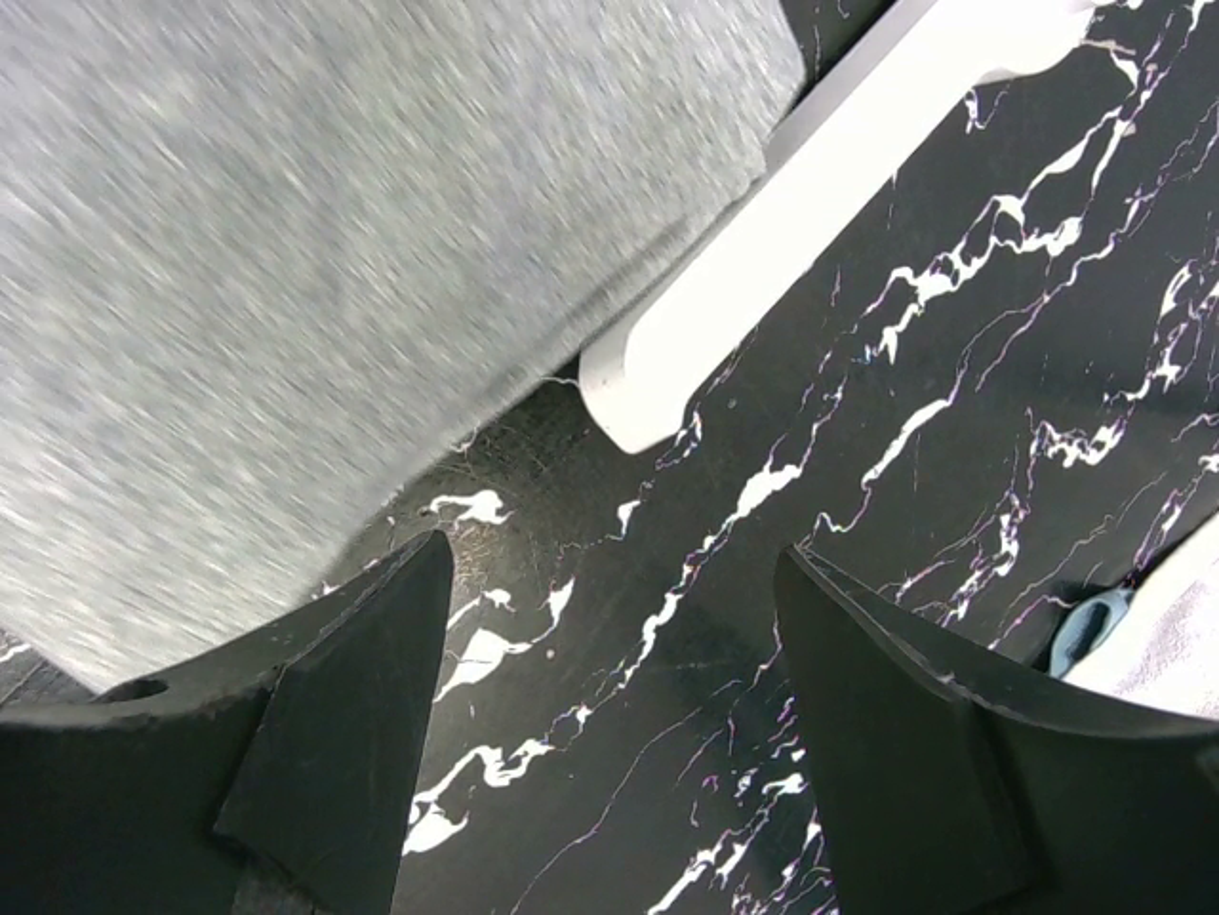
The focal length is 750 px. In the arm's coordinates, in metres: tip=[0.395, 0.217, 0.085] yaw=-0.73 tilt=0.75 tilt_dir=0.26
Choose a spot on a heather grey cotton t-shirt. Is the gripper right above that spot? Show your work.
Heather grey cotton t-shirt: at (467, 157)
Going straight down, the gripper lands at: (495, 475)
Error right in the picture ≈ -0.009 m
Error up in the picture ≈ 0.082 m
Picture right, in the arm's axes = (cos(yaw), sin(yaw)) = (cos(-0.73), sin(-0.73)) = (0.745, -0.667)
Picture up, in the arm's axes = (-sin(yaw), cos(yaw)) = (0.667, 0.745)
Move = error right × picture right + error up × picture up = -0.009 × (0.745, -0.667) + 0.082 × (0.667, 0.745) = (0.048, 0.067) m
Goal = tip + move = (0.395, 0.217) + (0.048, 0.067) = (0.443, 0.284) m
Length of the move = √(0.048² + 0.067²) = 0.082 m
Lined up (within 0.02 m)? 0.082 ≥ 0.02, so no
